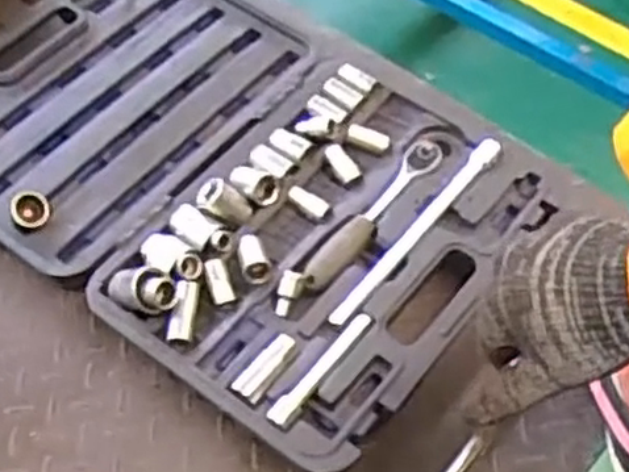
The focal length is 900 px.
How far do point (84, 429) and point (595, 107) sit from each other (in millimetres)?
1394

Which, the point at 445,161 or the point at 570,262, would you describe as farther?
the point at 445,161

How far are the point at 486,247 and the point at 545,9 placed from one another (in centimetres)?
153.2

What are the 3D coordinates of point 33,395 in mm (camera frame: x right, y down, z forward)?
(-237, 134, 748)

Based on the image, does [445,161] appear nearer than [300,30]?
Yes

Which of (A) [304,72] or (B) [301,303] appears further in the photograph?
(A) [304,72]

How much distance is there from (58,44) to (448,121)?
420 millimetres

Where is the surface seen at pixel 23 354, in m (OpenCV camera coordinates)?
(-0.254, 0.103, 0.774)

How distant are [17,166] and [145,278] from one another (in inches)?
8.19

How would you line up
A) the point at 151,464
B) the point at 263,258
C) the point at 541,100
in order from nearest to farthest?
the point at 151,464, the point at 263,258, the point at 541,100

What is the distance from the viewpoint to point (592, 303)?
1.543ft

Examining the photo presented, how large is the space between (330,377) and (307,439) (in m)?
0.06

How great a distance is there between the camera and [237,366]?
737 millimetres

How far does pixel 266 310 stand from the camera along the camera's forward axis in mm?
767

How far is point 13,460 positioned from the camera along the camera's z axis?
711 mm

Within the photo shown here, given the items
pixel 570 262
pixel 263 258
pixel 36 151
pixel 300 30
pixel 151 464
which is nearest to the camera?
pixel 570 262

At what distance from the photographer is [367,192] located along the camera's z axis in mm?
854

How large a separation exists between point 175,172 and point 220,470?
0.957ft

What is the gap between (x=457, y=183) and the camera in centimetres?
84.5

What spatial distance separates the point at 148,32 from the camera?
0.96 meters

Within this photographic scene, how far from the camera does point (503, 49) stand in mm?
1841

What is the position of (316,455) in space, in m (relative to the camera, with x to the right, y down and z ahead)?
(0.002, 0.169, 0.684)

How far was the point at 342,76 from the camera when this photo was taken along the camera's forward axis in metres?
0.92
